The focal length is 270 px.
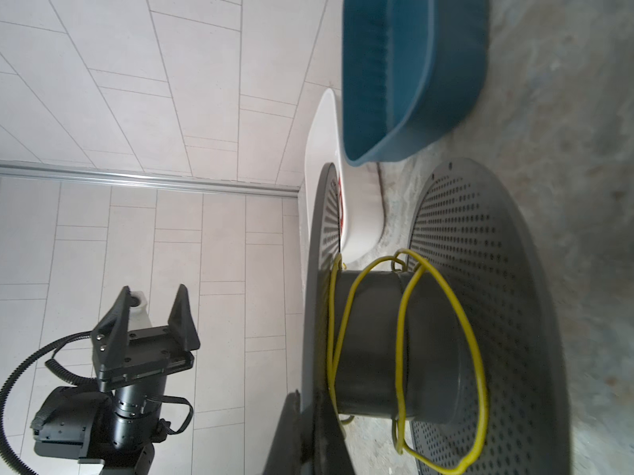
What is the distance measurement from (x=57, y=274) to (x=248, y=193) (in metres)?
0.55

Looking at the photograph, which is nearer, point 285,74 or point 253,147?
point 285,74

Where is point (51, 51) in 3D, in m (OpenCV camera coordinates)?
(-0.440, -0.290, 0.453)

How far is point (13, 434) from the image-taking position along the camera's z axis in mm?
575

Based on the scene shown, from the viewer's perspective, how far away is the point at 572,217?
166 millimetres

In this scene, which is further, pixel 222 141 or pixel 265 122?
pixel 222 141

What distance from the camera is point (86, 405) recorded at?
304mm

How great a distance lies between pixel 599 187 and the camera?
0.510 ft

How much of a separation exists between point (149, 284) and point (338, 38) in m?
0.72

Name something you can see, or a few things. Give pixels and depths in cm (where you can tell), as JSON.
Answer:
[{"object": "dark grey perforated spool", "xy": [479, 254]}, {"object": "thin yellow wire", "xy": [401, 361]}, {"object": "empty blue tub", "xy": [408, 139], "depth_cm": 25.4}]

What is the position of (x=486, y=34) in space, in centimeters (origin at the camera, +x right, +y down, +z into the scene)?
(13.0, -14.6, 22.1)

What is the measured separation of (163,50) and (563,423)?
620 millimetres

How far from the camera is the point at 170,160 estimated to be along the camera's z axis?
2.438 ft

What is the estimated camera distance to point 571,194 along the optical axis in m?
0.17

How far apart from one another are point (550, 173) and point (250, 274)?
754 mm

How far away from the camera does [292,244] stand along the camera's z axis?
88.5 cm

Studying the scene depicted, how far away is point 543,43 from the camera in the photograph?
0.621 feet

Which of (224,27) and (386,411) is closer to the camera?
(386,411)
